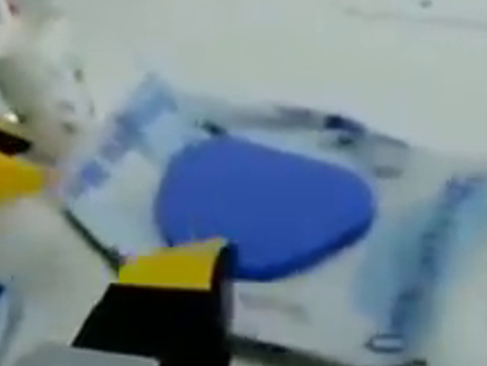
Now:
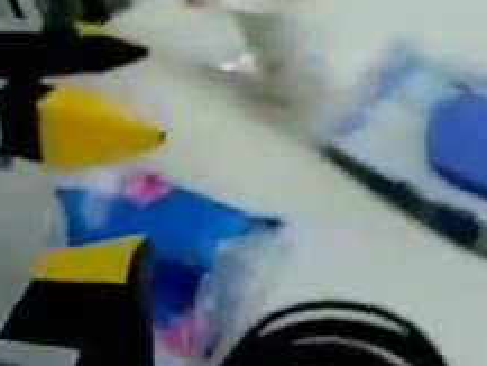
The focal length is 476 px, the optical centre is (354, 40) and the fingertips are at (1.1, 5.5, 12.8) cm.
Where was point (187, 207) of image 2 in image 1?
out of view
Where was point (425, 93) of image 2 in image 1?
[171, 139]
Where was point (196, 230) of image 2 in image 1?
out of view
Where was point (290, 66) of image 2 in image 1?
[41, 116]
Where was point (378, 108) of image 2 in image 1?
[123, 161]
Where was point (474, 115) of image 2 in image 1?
[220, 164]
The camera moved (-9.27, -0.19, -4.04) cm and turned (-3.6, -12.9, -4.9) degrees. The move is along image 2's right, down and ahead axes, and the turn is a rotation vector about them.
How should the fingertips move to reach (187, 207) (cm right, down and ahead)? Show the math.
In image 1: out of view, so can't triangulate
Depth by eye ≈ 25.6 cm
Right of the camera ≈ -9.9 cm
Down from the camera ≈ 9.9 cm
From the fingertips = (right, down, depth) − fingertips = (-9.9, 9.9, 25.6) − (1.1, 5.5, 12.8) = (-11.0, 4.4, 12.8) cm
Between the fingers? no
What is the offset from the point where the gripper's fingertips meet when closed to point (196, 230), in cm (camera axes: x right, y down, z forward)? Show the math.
In image 1: out of view, so can't triangulate
Depth by eye ≈ 23.7 cm
Right of the camera ≈ -8.7 cm
Down from the camera ≈ 10.4 cm
From the fingertips = (right, down, depth) − fingertips = (-8.7, 10.4, 23.7) − (1.1, 5.5, 12.8) = (-9.8, 4.9, 10.9) cm
Between the fingers? no
